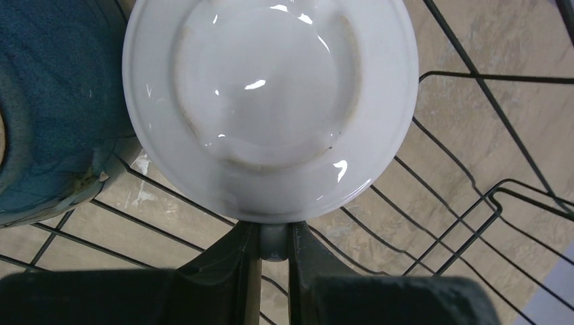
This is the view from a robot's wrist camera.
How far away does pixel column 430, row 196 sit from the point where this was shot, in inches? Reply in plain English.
Pixel column 430, row 196 appears at a camera distance of 10.5 inches.
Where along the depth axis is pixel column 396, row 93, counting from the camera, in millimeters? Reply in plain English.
The camera is separated from pixel column 396, row 93 by 103 millimeters.
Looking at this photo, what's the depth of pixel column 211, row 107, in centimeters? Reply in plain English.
In camera coordinates, pixel column 211, row 107 has a depth of 9.9 centimeters.
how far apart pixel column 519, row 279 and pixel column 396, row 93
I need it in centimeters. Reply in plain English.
As the crow flies, pixel column 519, row 279 to pixel column 396, row 93 is 40.5 centimeters.
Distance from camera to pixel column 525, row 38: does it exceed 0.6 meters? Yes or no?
no
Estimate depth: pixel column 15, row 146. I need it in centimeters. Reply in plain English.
The estimated depth of pixel column 15, row 146 from the camera is 8.1 centimeters.
